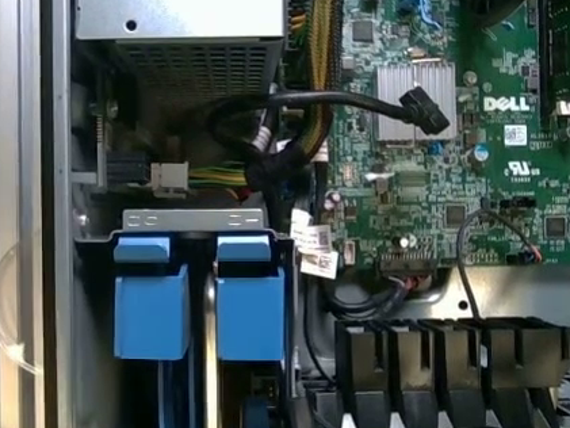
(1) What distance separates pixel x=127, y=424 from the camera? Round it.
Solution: Around 21 cm.
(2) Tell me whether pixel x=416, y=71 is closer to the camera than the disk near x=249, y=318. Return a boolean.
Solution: False
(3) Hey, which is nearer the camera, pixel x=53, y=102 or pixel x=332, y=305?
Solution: Pixel x=53, y=102, I think.
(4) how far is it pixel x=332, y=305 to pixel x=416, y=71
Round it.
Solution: That's roughly 14 cm.
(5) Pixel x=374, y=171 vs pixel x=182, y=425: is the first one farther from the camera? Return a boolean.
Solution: True
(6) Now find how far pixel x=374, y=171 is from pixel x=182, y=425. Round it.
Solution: Straight line: 18 cm.
